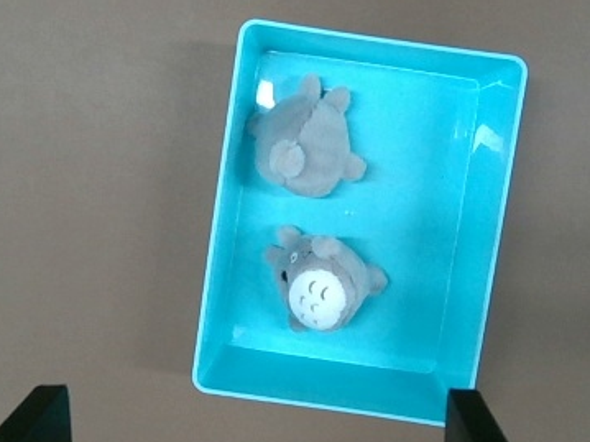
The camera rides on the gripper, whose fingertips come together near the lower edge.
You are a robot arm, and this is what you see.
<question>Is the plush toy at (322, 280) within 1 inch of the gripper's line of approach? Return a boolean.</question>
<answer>false</answer>
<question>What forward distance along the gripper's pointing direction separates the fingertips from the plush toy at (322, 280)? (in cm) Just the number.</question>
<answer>40</answer>
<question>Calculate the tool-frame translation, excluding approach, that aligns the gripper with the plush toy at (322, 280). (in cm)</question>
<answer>3 to the right; 6 down</answer>
